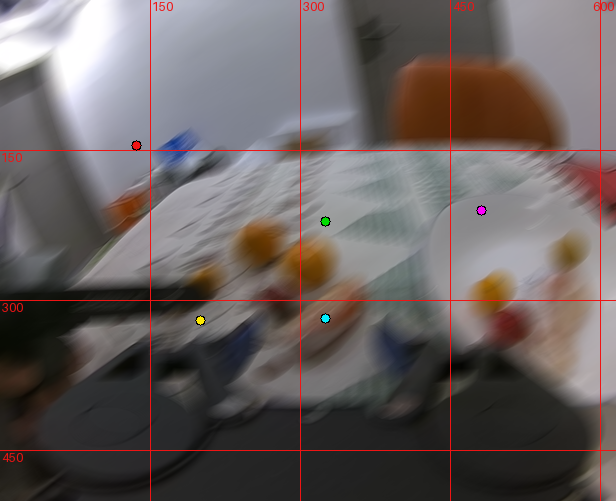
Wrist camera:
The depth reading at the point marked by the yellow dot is 0.21 m.
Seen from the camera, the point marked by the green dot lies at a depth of 0.29 m.
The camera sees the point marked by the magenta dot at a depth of 0.19 m.
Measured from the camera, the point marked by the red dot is 1.70 m away.
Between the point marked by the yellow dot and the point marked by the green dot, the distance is 0.15 m.
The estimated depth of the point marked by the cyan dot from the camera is 0.17 m.
